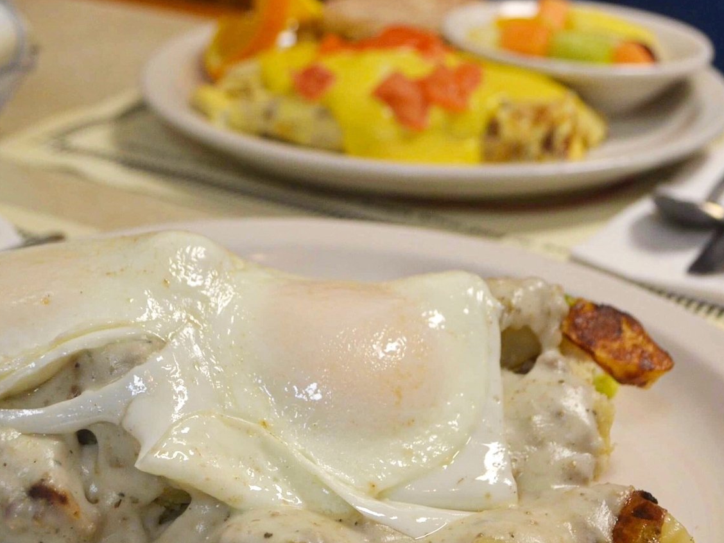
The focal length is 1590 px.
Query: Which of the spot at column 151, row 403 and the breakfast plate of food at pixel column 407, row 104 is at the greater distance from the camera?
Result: The breakfast plate of food at pixel column 407, row 104
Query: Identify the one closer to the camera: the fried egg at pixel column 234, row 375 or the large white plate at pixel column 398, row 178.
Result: The fried egg
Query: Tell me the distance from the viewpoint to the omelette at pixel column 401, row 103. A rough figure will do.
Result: 73 centimetres
